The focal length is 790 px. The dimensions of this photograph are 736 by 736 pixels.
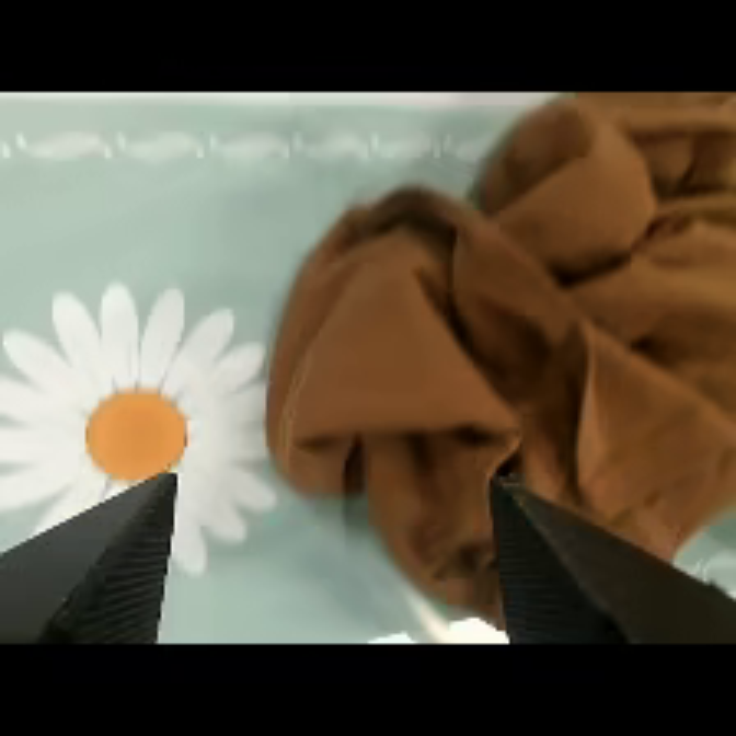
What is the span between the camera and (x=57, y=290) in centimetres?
28.9

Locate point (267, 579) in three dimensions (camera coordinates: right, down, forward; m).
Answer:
(-0.031, 0.083, 0.327)

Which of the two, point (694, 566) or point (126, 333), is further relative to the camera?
point (694, 566)

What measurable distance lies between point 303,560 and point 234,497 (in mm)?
42

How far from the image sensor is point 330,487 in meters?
0.327

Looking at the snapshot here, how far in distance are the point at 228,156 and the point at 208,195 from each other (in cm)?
1.8

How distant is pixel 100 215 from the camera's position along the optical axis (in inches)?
11.53

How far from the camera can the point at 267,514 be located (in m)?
0.325

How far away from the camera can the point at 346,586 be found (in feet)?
1.118

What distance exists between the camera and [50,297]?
288 millimetres

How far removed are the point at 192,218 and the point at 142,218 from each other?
0.062 ft

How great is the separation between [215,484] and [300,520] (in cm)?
4.0

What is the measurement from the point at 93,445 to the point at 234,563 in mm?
75

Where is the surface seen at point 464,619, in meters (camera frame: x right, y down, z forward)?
(0.056, 0.110, 0.364)

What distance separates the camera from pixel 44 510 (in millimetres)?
291

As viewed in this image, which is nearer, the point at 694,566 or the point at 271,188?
the point at 271,188

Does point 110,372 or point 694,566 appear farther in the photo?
point 694,566

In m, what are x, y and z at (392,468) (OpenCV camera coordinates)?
(0.020, 0.035, 0.314)

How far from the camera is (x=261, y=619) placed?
0.328 m

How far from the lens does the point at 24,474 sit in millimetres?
288
